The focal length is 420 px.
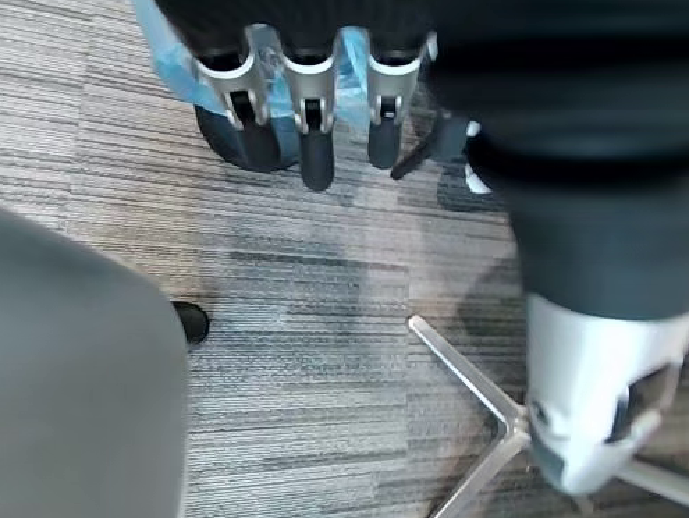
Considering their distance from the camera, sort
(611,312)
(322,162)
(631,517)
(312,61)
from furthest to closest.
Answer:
(631,517) > (322,162) > (312,61) > (611,312)

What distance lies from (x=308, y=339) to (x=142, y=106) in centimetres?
38.1

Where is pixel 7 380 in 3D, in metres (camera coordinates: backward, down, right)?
(-0.113, 0.032, -0.088)

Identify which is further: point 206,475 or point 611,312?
point 206,475

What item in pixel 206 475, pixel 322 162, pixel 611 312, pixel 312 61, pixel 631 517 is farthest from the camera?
pixel 631 517

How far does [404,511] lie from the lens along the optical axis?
60.8cm

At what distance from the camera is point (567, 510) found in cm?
67.7

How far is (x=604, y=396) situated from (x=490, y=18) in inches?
2.06

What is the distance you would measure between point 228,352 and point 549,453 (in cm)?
53.2

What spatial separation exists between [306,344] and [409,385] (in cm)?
17.2

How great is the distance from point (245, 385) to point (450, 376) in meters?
0.310

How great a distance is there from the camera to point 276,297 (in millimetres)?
588

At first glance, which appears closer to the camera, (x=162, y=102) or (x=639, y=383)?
(x=639, y=383)

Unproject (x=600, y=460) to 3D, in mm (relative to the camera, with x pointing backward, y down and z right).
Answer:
(-64, 31, 40)

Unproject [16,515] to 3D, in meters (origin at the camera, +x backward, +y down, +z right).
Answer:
(-0.108, 0.064, -0.082)

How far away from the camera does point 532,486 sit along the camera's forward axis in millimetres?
663

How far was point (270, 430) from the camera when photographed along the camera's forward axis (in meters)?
0.567

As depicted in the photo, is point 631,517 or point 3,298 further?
point 631,517

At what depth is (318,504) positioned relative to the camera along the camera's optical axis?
1.886 ft

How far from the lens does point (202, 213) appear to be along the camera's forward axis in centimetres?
57.0

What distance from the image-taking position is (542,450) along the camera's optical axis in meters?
0.074

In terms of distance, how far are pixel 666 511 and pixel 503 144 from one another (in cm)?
100.1

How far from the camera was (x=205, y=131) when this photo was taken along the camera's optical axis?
1.825 feet
